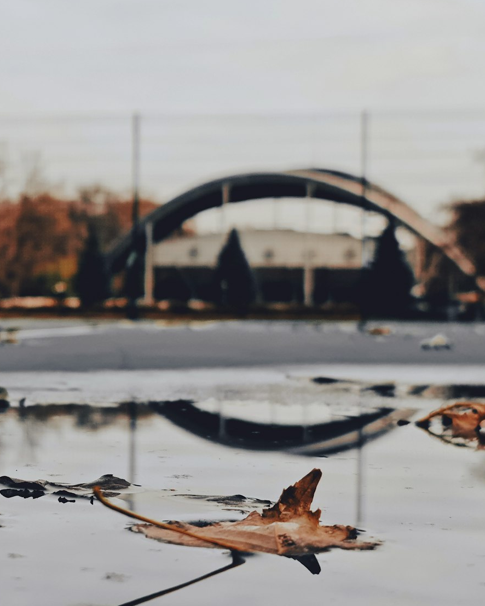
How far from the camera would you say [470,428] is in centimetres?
940

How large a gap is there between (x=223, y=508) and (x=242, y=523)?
0.55 meters

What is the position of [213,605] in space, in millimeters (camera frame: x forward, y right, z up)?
(3693, -98, -1034)

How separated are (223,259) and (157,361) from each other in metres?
46.9

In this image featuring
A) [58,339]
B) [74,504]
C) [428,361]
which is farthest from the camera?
[58,339]

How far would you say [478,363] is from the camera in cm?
1965

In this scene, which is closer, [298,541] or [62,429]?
[298,541]

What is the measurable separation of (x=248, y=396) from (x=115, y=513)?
23.8 ft

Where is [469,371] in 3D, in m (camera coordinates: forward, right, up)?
(17.67, 3.71, -1.11)

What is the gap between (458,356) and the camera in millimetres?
22186

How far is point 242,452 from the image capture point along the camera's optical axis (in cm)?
789

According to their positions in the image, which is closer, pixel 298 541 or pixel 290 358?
pixel 298 541

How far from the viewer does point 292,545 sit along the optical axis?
4.58 m

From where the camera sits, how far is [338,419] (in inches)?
398

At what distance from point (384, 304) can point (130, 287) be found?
17766 millimetres

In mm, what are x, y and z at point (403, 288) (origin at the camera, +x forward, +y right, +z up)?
(62323, 9231, 832)

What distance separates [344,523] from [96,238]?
6721 cm

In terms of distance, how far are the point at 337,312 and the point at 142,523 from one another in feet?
174

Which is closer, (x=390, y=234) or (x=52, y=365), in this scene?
(x=52, y=365)

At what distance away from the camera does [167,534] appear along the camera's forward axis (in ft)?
15.7

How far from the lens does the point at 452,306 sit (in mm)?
69413

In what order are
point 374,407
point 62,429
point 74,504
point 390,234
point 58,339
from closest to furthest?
1. point 74,504
2. point 62,429
3. point 374,407
4. point 58,339
5. point 390,234

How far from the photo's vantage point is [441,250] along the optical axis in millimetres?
79913
